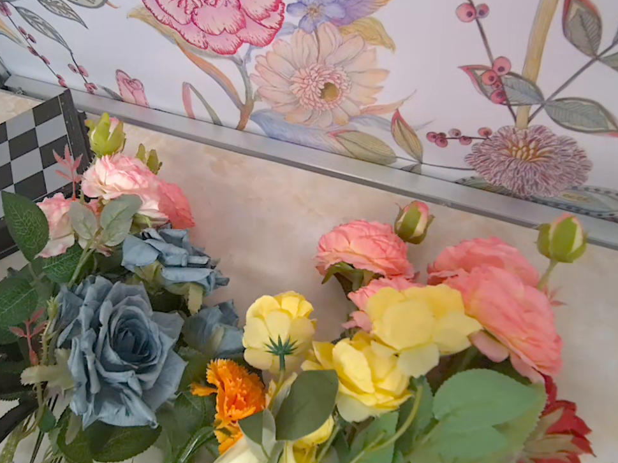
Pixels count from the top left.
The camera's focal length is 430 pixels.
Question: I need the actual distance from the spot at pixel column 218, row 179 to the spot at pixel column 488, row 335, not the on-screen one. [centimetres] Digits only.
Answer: 30.5

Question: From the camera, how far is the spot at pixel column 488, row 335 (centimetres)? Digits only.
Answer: 24.9

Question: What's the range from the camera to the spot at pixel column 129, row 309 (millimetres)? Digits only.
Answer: 244

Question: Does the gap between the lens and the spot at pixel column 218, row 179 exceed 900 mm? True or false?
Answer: False.

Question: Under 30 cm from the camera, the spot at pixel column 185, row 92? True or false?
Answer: False.

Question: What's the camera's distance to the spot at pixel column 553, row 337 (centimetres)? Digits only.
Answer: 25.1

